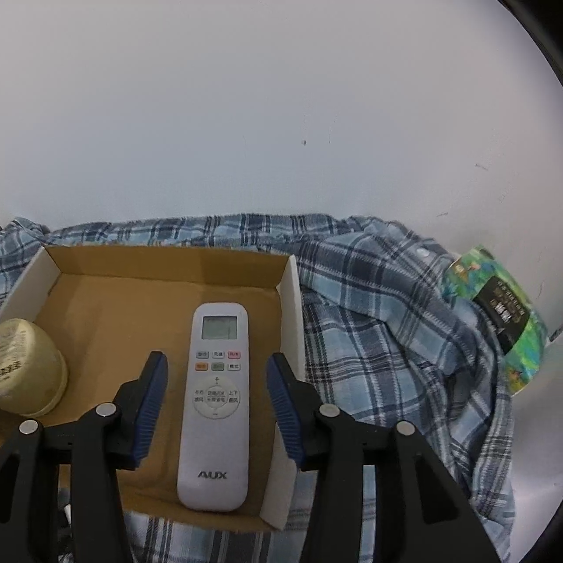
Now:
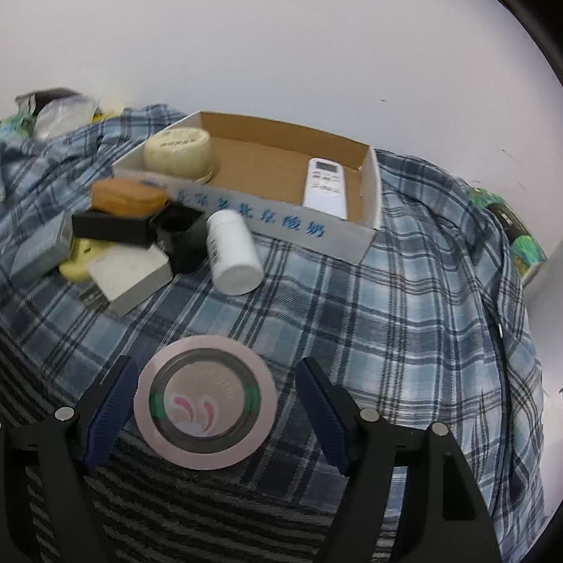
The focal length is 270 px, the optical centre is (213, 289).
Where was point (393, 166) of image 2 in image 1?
[330, 265]
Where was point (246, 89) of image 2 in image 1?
[105, 177]
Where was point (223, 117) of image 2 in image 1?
[72, 251]
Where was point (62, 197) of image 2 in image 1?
out of view
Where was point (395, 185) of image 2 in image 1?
[335, 297]
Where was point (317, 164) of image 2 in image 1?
[204, 325]
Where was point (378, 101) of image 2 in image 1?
[297, 146]
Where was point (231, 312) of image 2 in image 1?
out of view
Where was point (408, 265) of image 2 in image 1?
hidden
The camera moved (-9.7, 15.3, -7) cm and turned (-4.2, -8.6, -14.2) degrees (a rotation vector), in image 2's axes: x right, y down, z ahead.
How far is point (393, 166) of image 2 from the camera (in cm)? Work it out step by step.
In image 1: (330, 265)
Lens distortion: too large to triangulate
Depth ≈ 26.4 cm
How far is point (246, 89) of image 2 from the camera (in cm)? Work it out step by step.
In image 1: (105, 177)
Lens distortion: too large to triangulate
Depth ≈ 34.3 cm
